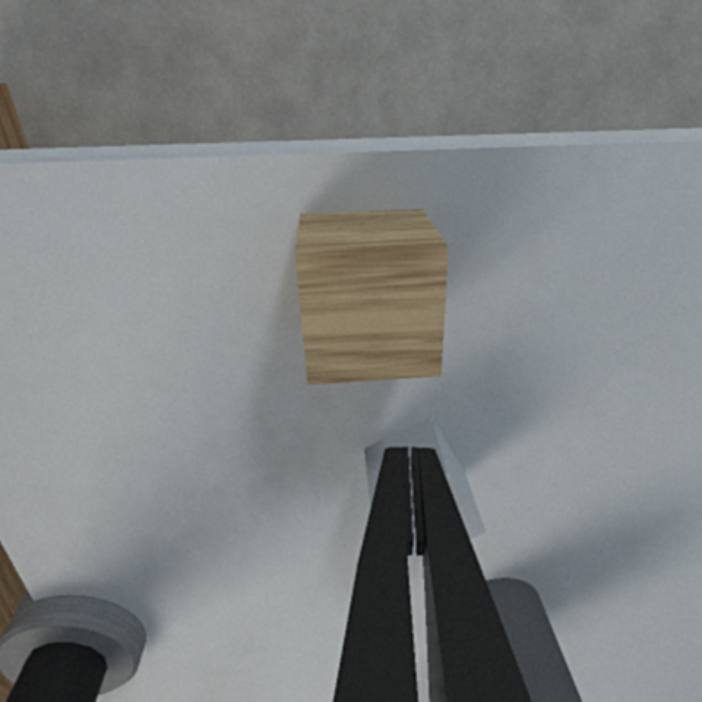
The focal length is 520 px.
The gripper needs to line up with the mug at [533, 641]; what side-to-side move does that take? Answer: Something like 9.3 centimetres right.
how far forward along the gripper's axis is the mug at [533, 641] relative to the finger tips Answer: Still 6.0 centimetres.
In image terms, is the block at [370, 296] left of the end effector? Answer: yep
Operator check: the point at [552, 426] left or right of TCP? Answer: Should be right.
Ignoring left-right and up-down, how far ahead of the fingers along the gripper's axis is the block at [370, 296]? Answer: Roughly 7.8 centimetres ahead of the tips.
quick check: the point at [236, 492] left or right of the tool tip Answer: Going by the photo, left.
